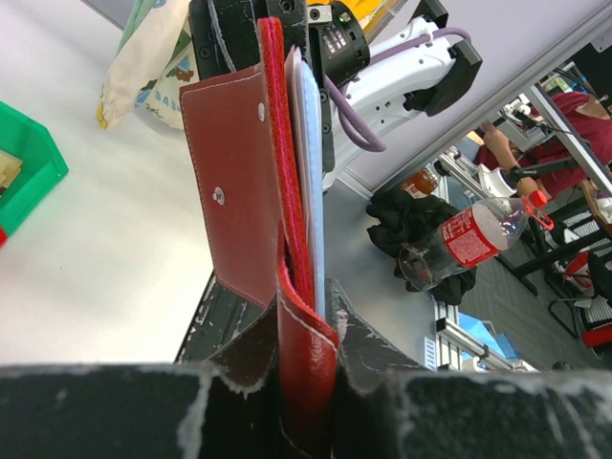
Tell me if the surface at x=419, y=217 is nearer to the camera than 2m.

Yes.

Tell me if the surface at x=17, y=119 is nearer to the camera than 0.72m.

Yes.

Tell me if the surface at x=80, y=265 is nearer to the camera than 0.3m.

No.

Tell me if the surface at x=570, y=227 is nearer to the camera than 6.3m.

Yes.

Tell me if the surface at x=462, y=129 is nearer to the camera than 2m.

Yes.

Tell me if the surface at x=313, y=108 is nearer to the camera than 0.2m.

Yes.

